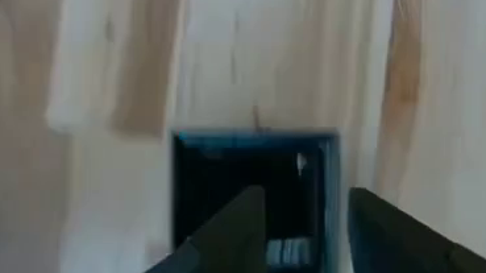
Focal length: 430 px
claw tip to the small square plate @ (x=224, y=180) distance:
0.062 metres
